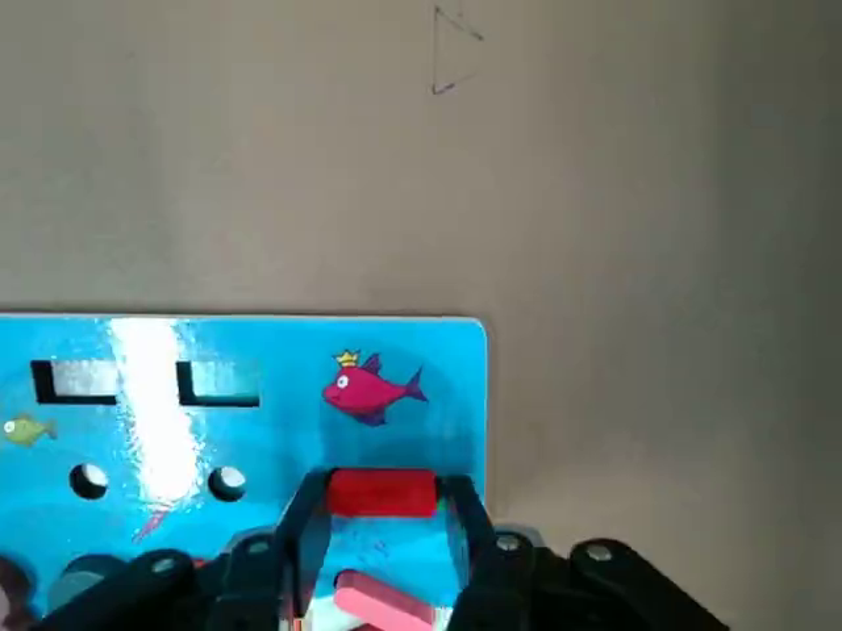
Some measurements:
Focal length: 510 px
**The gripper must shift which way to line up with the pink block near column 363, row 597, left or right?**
Left.

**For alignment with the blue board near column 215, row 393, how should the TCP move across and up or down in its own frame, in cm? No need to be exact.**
6 cm to the left, then 3 cm up.

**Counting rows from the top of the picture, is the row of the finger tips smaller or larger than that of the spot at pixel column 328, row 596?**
Smaller.

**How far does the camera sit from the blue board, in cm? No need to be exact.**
16 cm.

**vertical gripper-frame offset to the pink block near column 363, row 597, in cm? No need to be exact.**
4 cm down.

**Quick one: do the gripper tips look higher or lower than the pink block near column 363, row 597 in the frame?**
Higher.

